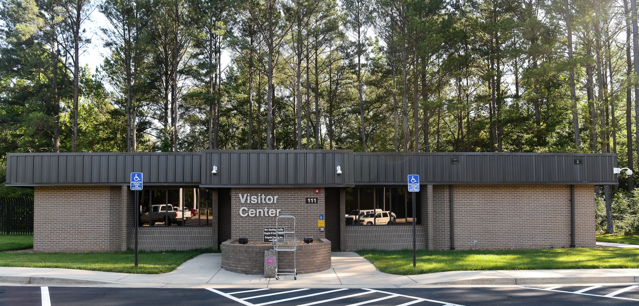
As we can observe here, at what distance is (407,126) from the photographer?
31750 millimetres

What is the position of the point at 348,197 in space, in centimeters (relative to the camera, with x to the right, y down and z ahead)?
(125, 192, 1973)

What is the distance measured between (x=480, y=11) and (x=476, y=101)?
22.7 feet

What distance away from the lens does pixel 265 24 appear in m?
32.5

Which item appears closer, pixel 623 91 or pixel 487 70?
pixel 623 91

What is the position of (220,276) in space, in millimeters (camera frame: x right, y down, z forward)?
(-2693, 3365, 12625)

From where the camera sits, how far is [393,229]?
19.3 meters

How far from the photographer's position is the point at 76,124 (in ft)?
105

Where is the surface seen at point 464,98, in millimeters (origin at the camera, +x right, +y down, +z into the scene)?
(13308, -4963, 42344)

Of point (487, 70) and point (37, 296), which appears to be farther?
point (487, 70)

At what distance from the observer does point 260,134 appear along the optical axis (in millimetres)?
39625

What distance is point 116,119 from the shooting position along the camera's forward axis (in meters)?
39.2

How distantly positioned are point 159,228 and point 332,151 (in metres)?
8.08

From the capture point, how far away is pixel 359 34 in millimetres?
35969

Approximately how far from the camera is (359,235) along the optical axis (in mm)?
19078

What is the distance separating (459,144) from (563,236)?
2611 centimetres

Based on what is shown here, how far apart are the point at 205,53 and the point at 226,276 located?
87.2 feet

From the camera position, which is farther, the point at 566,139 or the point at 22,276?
the point at 566,139

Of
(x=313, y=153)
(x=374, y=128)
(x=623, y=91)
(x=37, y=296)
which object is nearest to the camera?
(x=37, y=296)

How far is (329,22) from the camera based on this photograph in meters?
32.4

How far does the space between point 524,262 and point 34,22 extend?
32659 millimetres

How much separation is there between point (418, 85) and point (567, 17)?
387 inches

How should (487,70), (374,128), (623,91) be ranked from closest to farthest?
(623,91) → (487,70) → (374,128)
